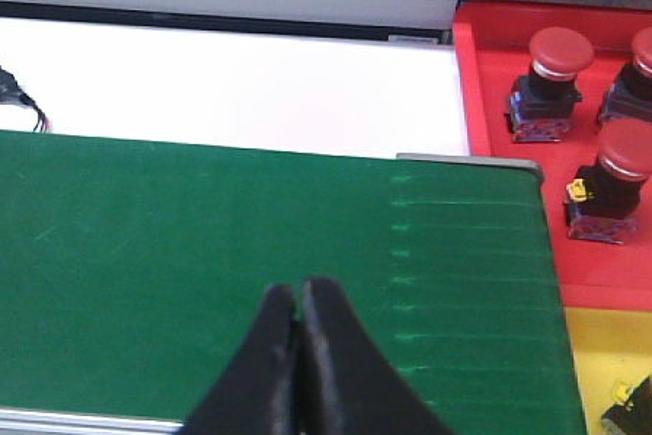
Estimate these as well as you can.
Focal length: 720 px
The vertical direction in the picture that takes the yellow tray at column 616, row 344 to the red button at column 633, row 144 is up.
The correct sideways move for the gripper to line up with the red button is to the right.
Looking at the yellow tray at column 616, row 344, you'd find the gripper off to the left in this shot.
